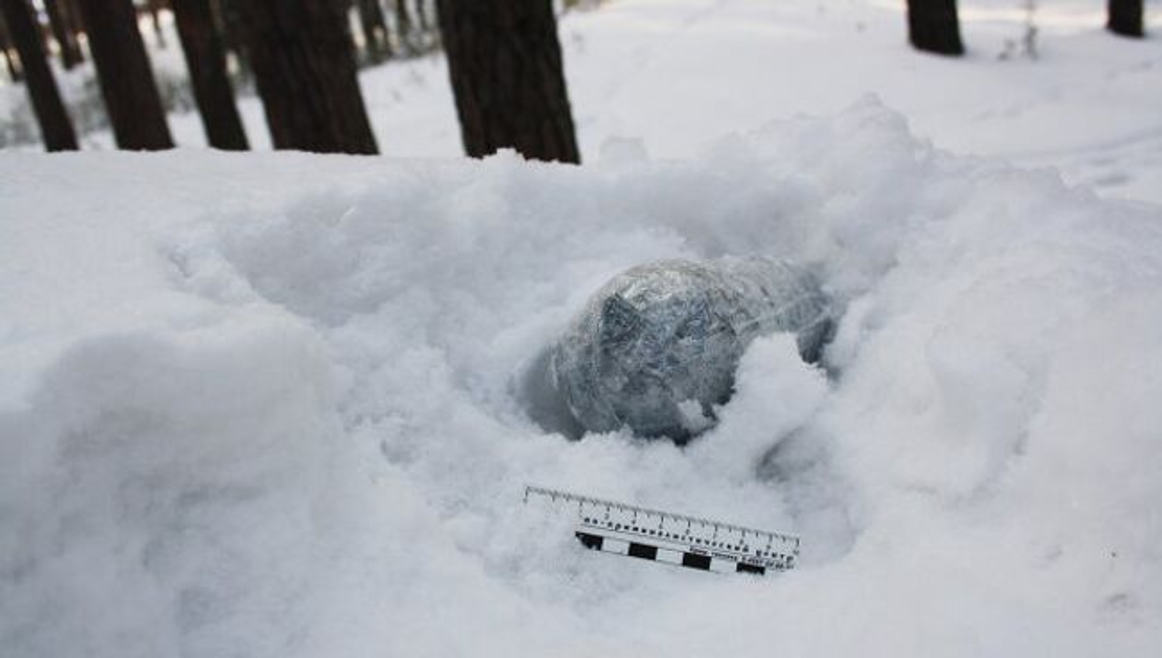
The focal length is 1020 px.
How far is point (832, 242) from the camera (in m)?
0.52
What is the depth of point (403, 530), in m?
0.35
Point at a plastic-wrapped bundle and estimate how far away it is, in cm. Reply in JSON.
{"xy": [678, 340], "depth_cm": 41.5}
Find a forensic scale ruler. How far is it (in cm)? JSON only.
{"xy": [671, 537], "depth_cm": 38.0}
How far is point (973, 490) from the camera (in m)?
0.36
